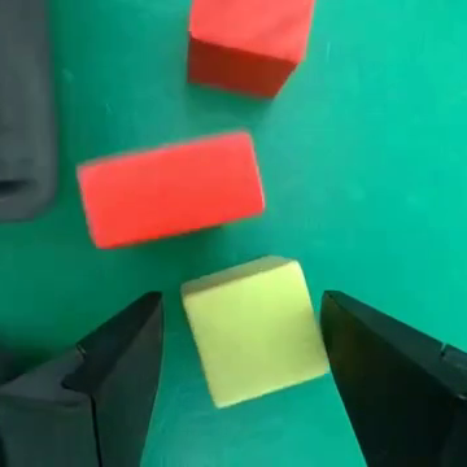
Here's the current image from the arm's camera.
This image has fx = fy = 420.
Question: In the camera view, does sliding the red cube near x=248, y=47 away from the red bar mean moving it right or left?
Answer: Right.

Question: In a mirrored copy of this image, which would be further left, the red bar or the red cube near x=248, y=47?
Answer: The red cube.

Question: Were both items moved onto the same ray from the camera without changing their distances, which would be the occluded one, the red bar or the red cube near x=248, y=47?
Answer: The red cube.

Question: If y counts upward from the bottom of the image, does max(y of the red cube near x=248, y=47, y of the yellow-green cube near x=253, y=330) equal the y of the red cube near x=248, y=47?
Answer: Yes.

